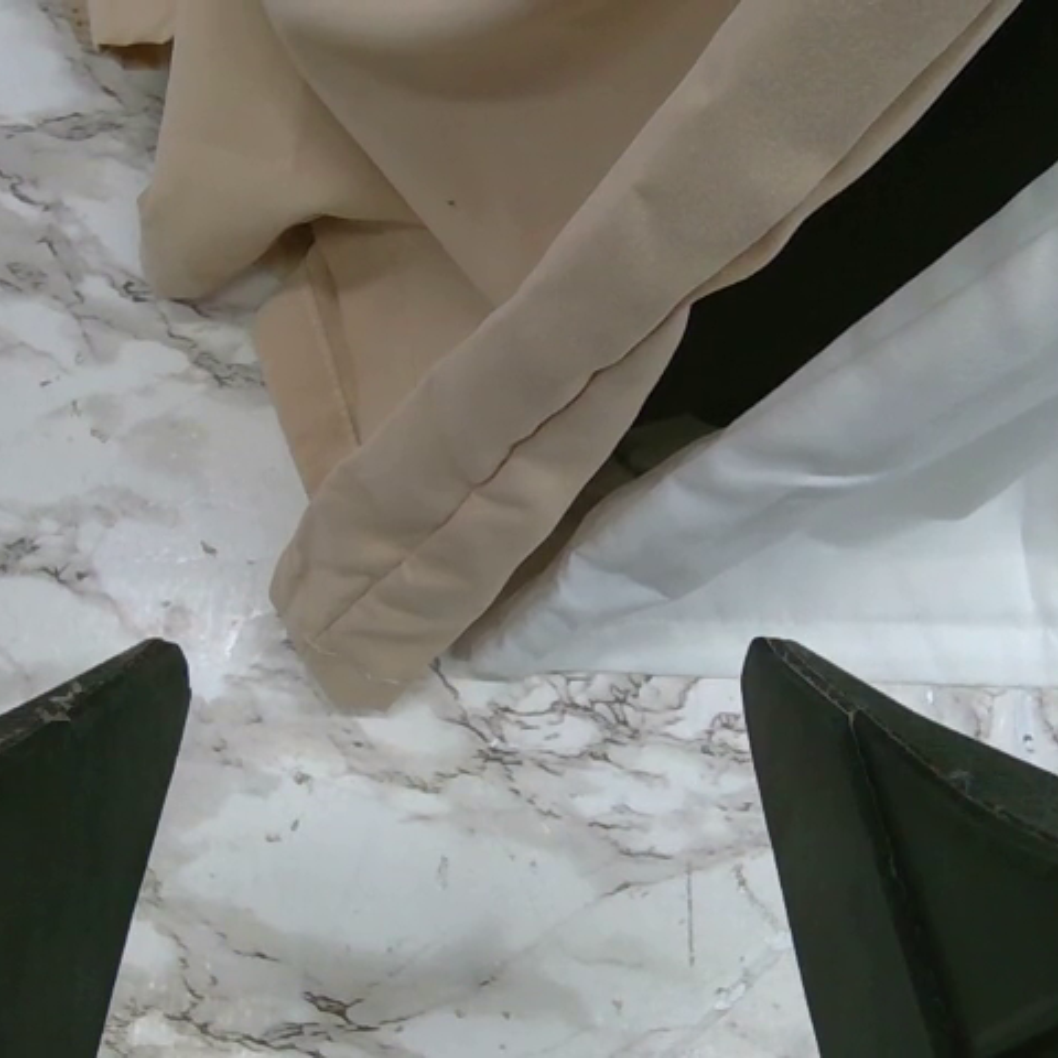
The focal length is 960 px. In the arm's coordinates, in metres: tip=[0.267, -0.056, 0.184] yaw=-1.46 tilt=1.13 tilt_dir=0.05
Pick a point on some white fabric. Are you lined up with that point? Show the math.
White fabric: pixel (873, 527)
Going straight down, the gripper lands at: (421, 727)
Offset right in the picture ≈ 0.163 m
Offset up in the picture ≈ 0.071 m
Picture right, in the arm's axes = (cos(yaw), sin(yaw)) = (cos(-1.46), sin(-1.46)) = (0.111, -0.994)
Picture up, in the arm's axes = (-sin(yaw), cos(yaw)) = (0.994, 0.111)
Move = offset right · picture right + offset up · picture up = 0.163 · (0.111, -0.994) + 0.071 · (0.994, 0.111) = (0.089, -0.154) m
New position = tip + move = (0.267, -0.056) + (0.089, -0.154) = (0.356, -0.210) m
Distance to move = √(0.089² + (-0.154)²) = 0.178 m
Lined up (within 0.02 m)? 0.178 ≥ 0.02, so no
